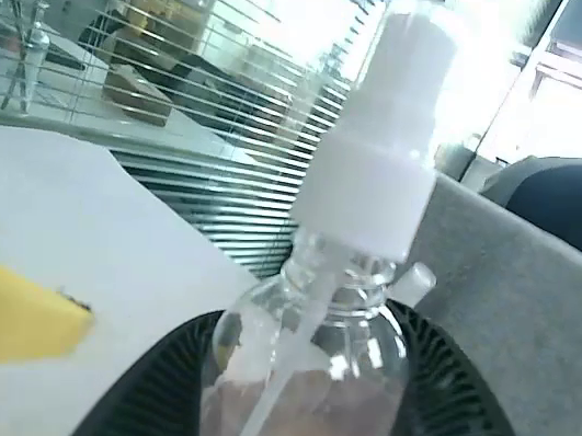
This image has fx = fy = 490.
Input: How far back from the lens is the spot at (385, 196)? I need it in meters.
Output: 0.093 meters
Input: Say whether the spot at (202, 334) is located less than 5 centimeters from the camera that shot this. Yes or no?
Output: no
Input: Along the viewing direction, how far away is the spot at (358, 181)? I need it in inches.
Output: 3.6 inches
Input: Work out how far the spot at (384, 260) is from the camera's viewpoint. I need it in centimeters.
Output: 9.6 centimeters
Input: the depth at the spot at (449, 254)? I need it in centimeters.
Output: 46.3 centimeters
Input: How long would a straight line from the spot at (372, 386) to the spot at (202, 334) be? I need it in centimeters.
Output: 3.9 centimeters
